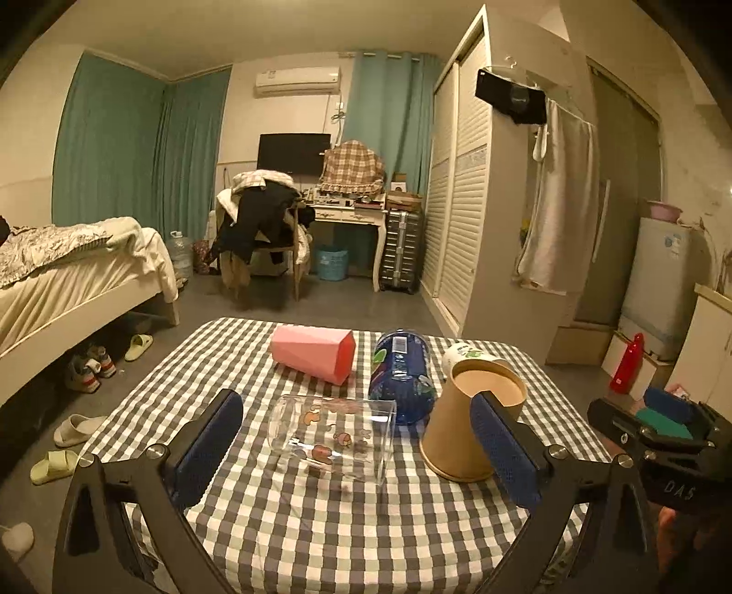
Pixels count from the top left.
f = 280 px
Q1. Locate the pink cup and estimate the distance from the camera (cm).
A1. (314, 354), 32 cm

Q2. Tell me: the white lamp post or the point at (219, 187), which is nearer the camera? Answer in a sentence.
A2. I don't see any white lamp post in this image.

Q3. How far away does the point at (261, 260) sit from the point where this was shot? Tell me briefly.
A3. Around 236 cm.

